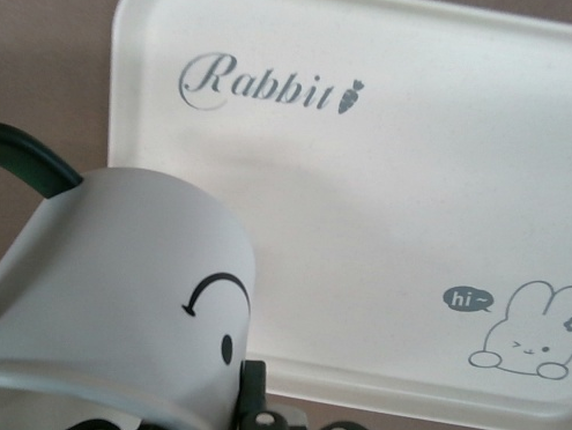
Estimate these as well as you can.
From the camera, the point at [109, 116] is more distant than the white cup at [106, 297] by 11 centimeters.
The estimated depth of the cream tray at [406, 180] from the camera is 23 centimeters.
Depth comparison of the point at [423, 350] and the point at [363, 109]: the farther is the point at [423, 350].
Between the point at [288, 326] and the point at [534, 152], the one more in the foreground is the point at [534, 152].
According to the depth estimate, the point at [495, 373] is 27 centimeters from the camera.
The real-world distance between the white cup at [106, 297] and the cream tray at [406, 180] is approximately 17 centimeters.
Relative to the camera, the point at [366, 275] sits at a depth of 25 centimeters.
